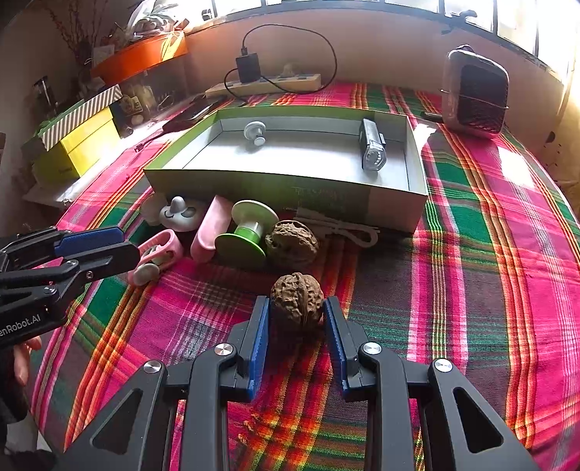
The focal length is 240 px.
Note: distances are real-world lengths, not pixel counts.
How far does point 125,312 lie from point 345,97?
451 mm

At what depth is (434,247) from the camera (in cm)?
14.5

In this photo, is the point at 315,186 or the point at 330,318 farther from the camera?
the point at 315,186

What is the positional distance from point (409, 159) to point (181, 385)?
233 millimetres

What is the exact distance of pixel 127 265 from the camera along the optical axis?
12.6cm

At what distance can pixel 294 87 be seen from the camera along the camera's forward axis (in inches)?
16.29

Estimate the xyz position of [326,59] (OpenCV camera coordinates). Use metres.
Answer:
(0.084, -0.419, 0.450)

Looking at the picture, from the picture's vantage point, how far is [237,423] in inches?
3.53

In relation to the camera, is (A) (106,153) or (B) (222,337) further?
(A) (106,153)

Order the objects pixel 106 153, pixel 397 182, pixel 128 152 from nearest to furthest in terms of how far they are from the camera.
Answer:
pixel 397 182 < pixel 128 152 < pixel 106 153

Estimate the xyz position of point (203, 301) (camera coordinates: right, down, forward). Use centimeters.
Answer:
(-5.5, 4.1, 14.0)

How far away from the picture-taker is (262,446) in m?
0.081

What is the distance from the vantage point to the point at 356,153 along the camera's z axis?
0.751 feet

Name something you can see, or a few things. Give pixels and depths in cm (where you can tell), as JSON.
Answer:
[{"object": "small heater", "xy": [475, 92]}, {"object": "green spool", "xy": [248, 230], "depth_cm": 14.4}, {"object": "walnut", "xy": [292, 240], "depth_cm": 13.4}, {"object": "white cable", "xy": [343, 228]}, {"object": "green-rimmed box", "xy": [281, 185], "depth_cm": 16.2}]

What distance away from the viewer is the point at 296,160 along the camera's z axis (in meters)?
0.230

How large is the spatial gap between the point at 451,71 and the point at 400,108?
126 millimetres

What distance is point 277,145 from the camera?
10.01 inches

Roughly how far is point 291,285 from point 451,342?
0.098m
